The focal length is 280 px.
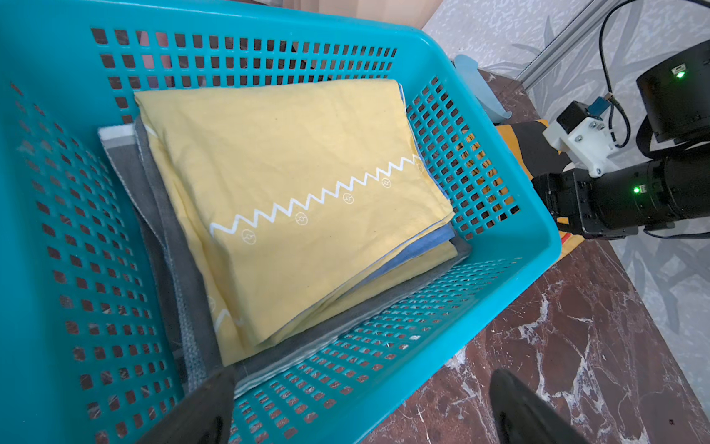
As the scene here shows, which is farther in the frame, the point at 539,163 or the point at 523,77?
the point at 523,77

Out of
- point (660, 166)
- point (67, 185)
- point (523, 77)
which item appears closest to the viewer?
point (67, 185)

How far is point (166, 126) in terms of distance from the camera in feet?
0.64

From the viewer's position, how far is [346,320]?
22.5 centimetres

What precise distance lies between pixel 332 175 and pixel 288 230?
0.221 feet

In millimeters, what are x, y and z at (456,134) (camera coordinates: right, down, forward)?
(117, -94, 321)

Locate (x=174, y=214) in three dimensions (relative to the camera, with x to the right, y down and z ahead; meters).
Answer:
(-0.127, -0.005, 0.200)

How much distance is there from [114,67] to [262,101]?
0.308ft

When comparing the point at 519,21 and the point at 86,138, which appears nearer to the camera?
the point at 86,138

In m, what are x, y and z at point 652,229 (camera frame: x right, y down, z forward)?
(0.286, 0.007, 0.262)

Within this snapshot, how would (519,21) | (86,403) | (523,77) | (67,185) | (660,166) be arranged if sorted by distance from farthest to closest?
1. (523,77)
2. (519,21)
3. (660,166)
4. (67,185)
5. (86,403)

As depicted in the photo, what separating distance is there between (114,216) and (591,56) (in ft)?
2.77

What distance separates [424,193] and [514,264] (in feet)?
0.34

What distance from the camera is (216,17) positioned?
19.3 centimetres

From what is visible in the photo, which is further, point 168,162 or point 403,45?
point 403,45

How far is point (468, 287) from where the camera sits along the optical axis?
0.732 ft

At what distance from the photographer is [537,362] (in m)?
0.33

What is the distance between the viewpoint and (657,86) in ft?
0.72

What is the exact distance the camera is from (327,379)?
164 millimetres

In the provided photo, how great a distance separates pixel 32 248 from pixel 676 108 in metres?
0.40

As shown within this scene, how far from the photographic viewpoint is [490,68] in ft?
2.16

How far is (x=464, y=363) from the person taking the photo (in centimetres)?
28.3

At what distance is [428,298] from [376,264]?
2.04 inches
